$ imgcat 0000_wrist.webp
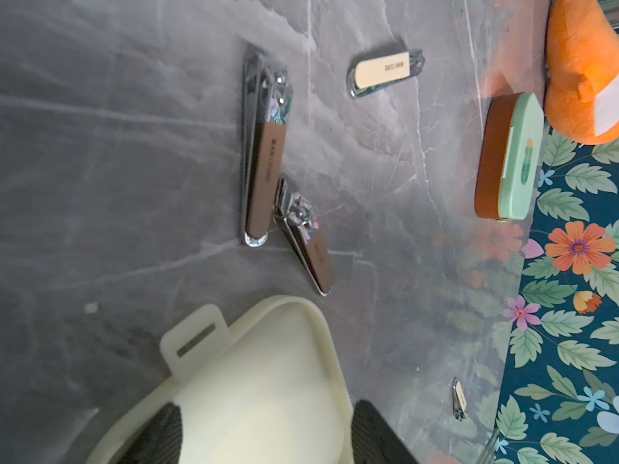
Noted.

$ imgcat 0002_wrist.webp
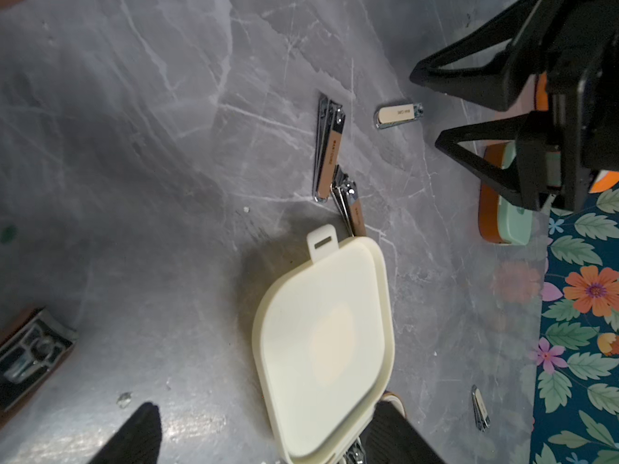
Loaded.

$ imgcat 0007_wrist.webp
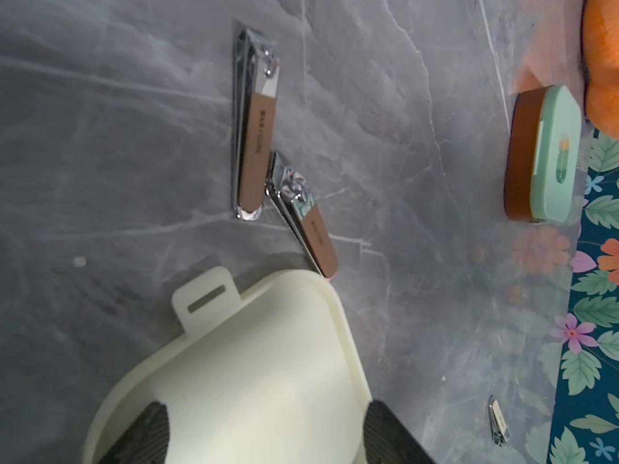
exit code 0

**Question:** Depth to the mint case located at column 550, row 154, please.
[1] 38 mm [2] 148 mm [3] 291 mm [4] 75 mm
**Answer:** 3

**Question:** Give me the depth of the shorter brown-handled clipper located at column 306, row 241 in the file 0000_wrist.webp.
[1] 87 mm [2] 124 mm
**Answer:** 2

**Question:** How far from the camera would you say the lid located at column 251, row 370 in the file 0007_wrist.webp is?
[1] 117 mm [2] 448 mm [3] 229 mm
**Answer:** 1

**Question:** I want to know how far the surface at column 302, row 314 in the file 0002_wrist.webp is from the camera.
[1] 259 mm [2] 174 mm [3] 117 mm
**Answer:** 2

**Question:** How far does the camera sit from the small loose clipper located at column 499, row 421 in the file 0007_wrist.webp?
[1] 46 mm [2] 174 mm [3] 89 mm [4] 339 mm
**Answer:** 4

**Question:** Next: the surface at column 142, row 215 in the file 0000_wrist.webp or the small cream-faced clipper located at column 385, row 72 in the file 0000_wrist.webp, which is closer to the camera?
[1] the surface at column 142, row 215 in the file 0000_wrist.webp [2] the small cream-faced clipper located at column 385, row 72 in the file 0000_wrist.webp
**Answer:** 1

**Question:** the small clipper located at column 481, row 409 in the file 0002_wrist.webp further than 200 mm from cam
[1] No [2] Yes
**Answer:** 2

